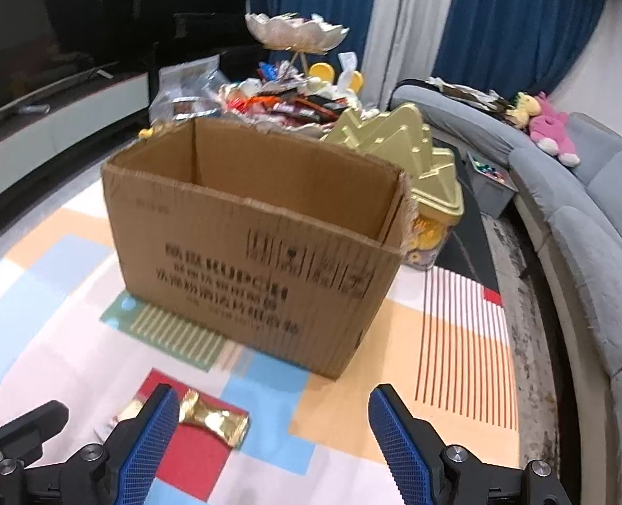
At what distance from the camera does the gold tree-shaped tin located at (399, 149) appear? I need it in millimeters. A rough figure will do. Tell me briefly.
Approximately 362 millimetres.
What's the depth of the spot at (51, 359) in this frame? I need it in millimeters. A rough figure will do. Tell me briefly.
It's about 225 millimetres away.
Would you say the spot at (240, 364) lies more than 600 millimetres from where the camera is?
No
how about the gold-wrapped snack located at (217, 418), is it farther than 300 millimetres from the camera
No
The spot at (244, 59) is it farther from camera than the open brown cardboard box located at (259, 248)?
Yes
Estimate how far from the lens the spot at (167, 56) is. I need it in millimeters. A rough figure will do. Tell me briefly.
Somewhere near 1471 millimetres.
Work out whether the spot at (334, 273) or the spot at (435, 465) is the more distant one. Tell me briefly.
The spot at (334, 273) lies farther out.
